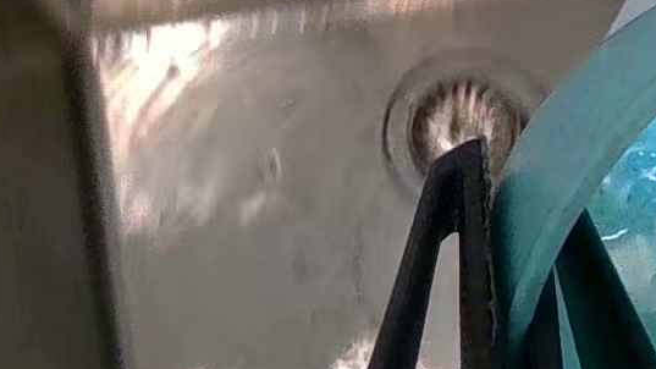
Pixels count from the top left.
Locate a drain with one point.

(463, 117)

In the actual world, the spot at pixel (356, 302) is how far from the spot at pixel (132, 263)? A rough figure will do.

138 mm

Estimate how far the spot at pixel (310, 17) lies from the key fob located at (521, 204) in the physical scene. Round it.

not in frame

